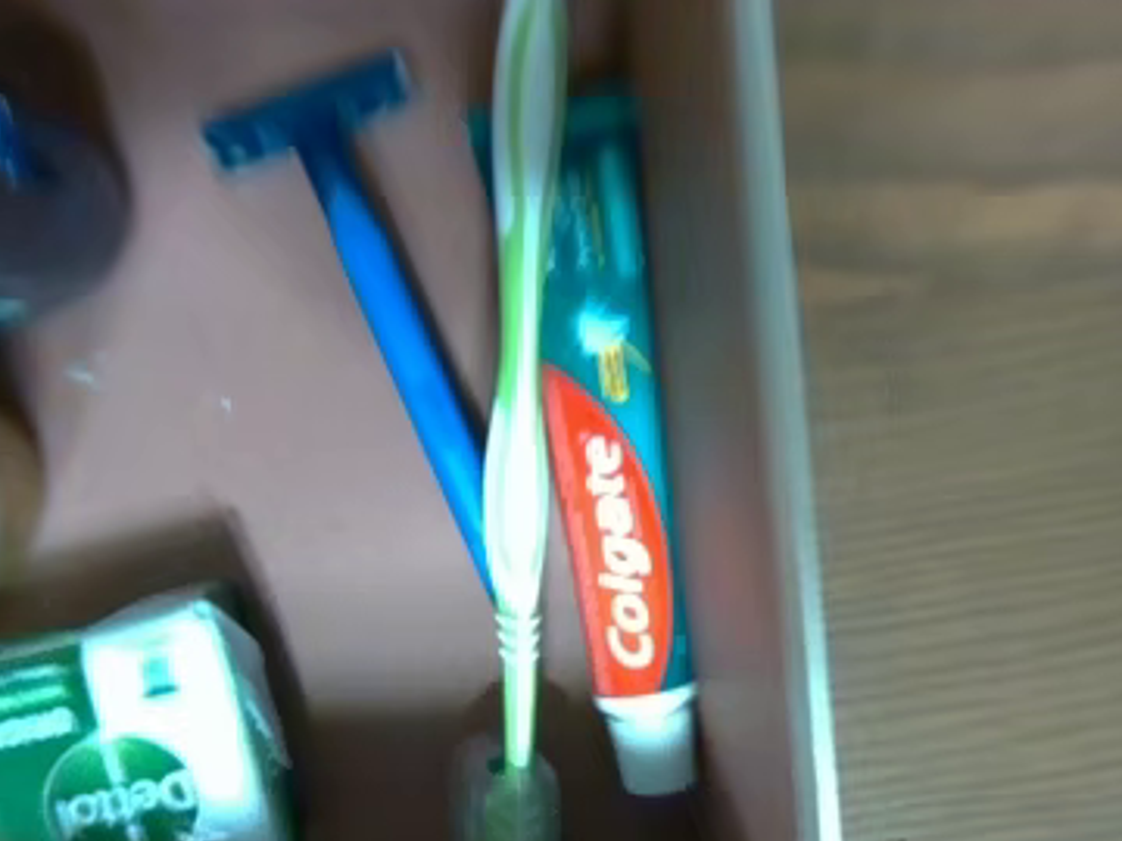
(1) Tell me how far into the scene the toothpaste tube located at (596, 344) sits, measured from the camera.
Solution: ~7.8 inches
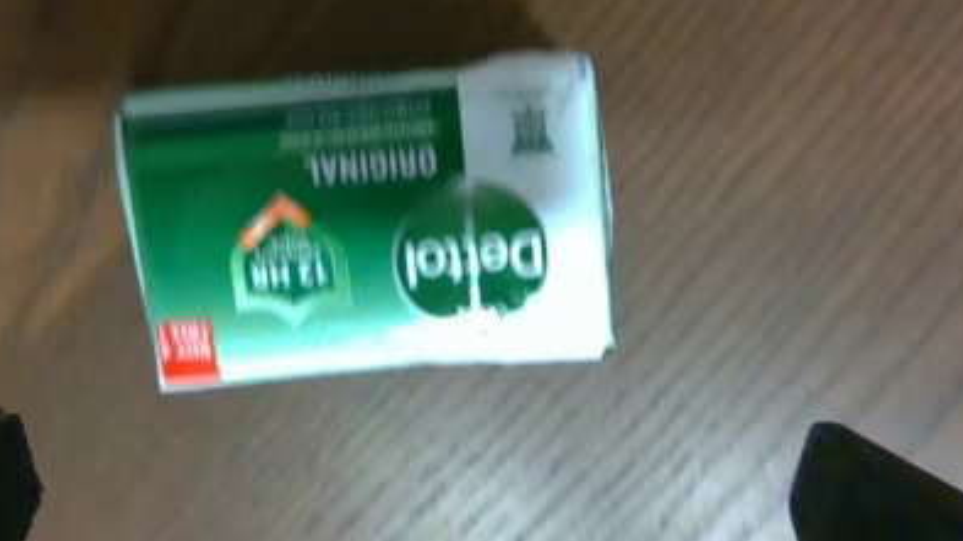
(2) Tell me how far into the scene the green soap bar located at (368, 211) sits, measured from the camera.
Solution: ~5.6 inches
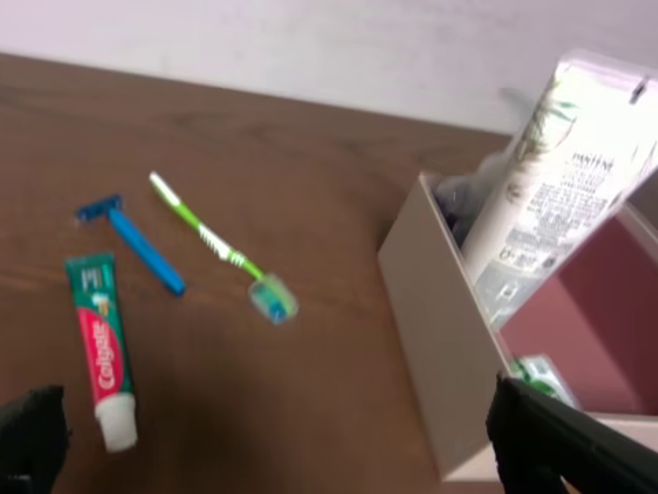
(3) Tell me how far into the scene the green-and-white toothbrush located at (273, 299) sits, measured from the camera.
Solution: ~12.8 inches
